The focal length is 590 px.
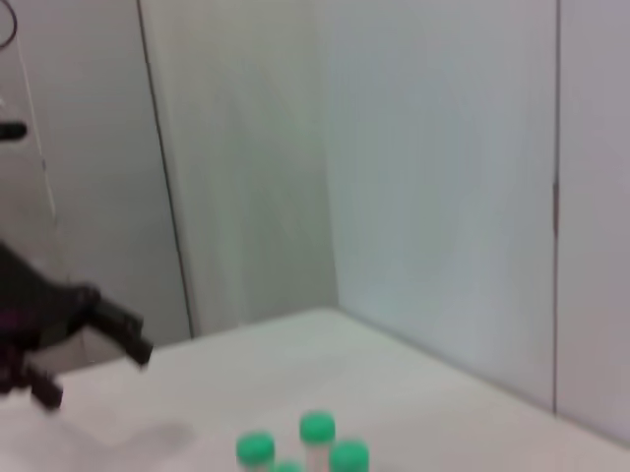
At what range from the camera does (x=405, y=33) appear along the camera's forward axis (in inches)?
26.32

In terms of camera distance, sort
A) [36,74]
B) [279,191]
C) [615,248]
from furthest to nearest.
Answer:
[36,74] > [279,191] > [615,248]

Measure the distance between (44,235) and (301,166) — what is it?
1.20 meters

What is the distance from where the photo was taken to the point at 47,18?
190.2 cm

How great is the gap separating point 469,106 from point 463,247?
0.15 metres

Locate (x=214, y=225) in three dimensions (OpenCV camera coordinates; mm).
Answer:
(-318, -35, 1761)

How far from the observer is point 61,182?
2003mm

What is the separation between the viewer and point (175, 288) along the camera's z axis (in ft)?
7.22

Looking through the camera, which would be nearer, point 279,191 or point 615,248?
point 615,248

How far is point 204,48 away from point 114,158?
2.201 feet

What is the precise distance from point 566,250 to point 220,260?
4.386ft

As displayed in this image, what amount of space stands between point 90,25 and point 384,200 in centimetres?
158.3

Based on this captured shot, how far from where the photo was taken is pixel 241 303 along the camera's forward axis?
66.22 inches

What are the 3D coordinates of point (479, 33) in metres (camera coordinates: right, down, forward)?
(0.150, -0.194, 0.572)

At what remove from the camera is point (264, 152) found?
1.36 meters

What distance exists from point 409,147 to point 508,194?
0.512ft

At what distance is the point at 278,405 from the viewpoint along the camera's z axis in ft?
2.10

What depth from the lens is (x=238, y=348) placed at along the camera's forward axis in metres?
0.81

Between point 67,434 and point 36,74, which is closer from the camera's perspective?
point 67,434

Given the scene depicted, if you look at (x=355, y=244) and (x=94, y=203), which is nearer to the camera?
(x=355, y=244)

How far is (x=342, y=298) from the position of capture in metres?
0.92

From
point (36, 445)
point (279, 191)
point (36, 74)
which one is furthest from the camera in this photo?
point (36, 74)

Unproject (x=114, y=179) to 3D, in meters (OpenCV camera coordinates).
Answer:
(-0.713, -0.201, 2.064)
